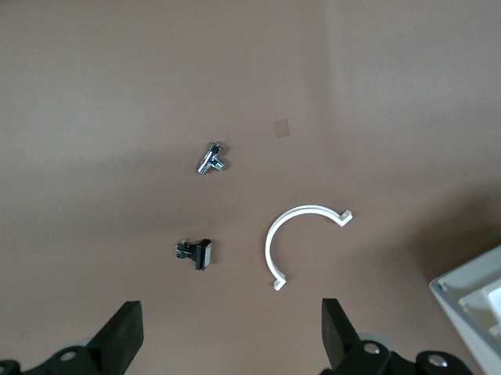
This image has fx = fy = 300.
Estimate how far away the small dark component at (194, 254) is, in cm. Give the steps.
True size ≈ 6.4 cm
Edge pixels: (176, 254), (210, 254)
Apparent size = 210 − 176 = 34 px
Distance = focal length × true size / apparent size = 300 × 6.4 / 34 = 56.5 cm
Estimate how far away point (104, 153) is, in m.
0.544
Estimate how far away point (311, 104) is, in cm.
51.1
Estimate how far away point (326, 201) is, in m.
0.547
